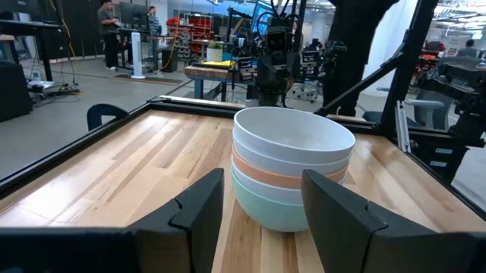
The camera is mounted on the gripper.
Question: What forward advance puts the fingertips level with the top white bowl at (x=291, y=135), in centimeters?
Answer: 24.9

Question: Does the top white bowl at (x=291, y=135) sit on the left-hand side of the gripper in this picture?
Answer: No

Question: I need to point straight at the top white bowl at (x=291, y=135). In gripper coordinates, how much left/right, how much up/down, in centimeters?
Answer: 5.8 to the right; 6.5 down

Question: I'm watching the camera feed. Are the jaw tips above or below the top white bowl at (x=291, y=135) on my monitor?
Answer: Below

